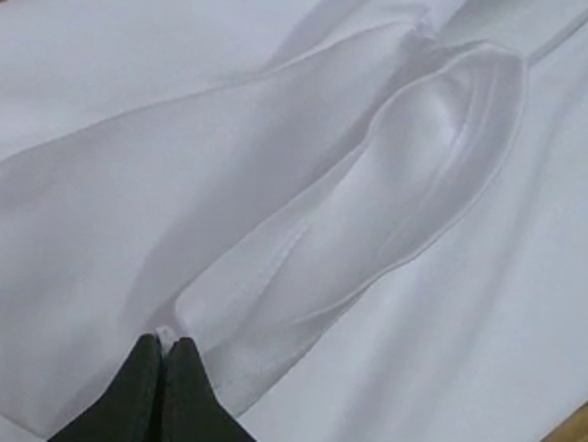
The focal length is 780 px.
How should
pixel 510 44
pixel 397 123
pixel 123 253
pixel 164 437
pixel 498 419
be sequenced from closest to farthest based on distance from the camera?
pixel 164 437, pixel 123 253, pixel 397 123, pixel 498 419, pixel 510 44

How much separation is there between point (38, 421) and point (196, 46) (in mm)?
137

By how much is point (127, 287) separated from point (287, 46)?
10.7cm

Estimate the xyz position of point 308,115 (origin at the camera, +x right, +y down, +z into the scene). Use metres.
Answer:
(0.004, -0.035, 0.264)

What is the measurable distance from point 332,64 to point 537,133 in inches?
3.84

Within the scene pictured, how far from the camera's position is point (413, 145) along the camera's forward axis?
0.260 meters

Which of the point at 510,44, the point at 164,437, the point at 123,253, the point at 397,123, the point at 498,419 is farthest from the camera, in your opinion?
the point at 510,44

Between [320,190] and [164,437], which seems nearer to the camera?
[164,437]

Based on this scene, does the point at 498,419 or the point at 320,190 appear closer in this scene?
the point at 320,190

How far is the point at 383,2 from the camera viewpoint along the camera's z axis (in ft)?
0.966

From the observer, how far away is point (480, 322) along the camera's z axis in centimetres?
29.7

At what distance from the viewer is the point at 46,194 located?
233 mm

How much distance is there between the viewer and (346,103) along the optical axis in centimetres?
26.7

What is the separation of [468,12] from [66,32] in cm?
15.8

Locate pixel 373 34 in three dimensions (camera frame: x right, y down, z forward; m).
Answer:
(0.027, -0.066, 0.281)

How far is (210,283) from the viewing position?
231mm

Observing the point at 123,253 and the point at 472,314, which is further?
the point at 472,314

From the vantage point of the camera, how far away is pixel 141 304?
23.4 cm

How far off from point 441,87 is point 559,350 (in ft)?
0.380

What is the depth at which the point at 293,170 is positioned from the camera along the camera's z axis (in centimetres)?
25.6

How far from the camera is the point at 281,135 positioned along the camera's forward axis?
0.851ft

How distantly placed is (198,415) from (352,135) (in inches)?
6.79

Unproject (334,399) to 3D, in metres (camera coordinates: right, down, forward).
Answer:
(0.014, 0.062, 0.270)
